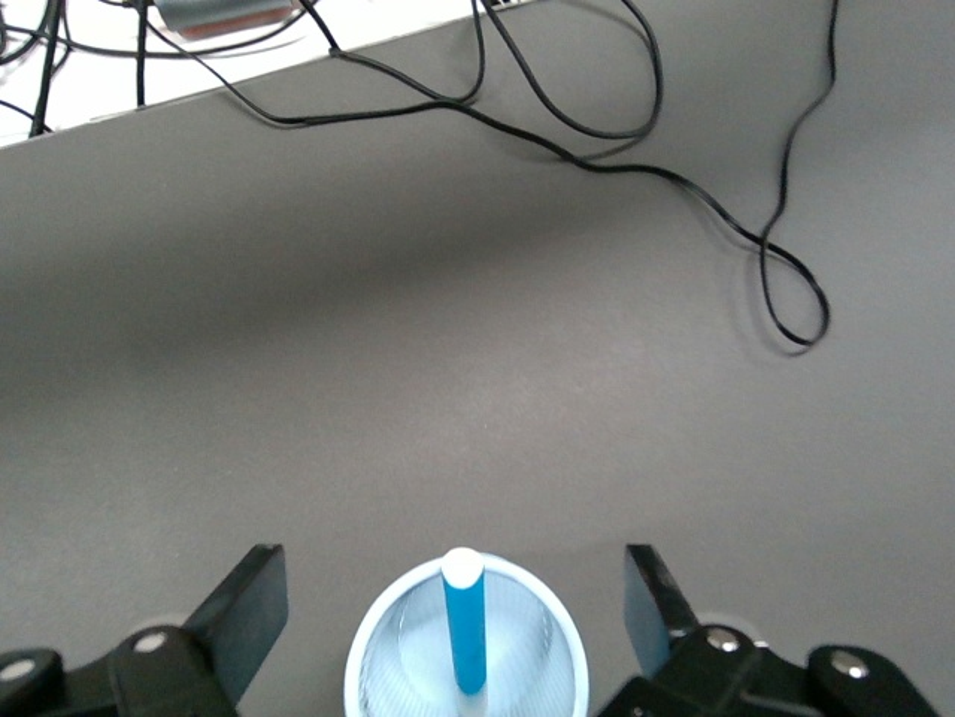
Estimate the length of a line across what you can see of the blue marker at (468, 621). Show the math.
Physical size ≈ 1.4 cm
Opposite edges: (449, 622), (486, 621)
Size in the image = √((486 - 449)² + (622 - 621)²) = 37 px
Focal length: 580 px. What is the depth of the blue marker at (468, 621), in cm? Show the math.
Depth = focal length · physical size / size in the image = 580 · 1.4 / 37 = 21.9 cm
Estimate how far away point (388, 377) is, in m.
0.348
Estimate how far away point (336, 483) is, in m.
0.328
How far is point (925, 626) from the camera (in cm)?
31.0
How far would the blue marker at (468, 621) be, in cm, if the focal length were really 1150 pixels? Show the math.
Depth = focal length · physical size / size in the image = 1150 · 1.4 / 37 = 43.5 cm
